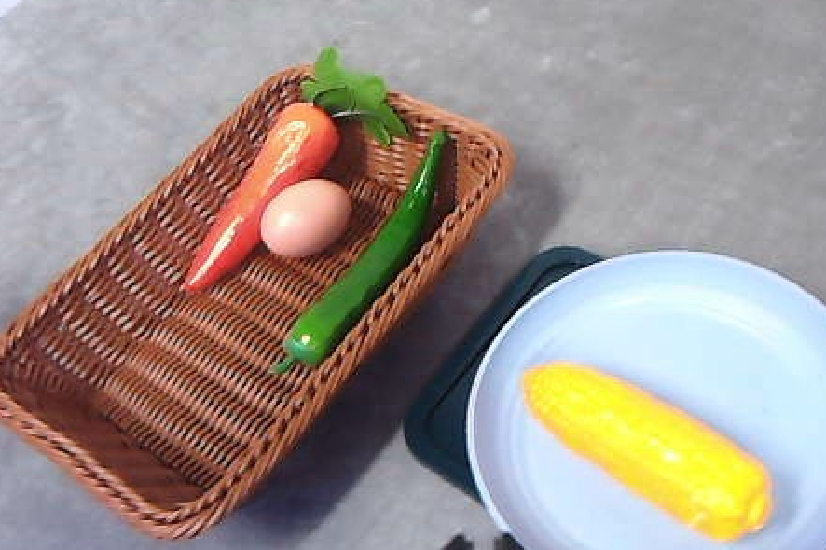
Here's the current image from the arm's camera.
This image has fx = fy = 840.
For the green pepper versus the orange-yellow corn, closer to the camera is the orange-yellow corn.
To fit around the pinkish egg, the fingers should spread 2 inches.
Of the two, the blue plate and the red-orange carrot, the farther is the red-orange carrot.
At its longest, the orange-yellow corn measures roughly 5 inches.
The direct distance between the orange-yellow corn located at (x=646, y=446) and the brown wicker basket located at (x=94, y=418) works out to 13 inches.
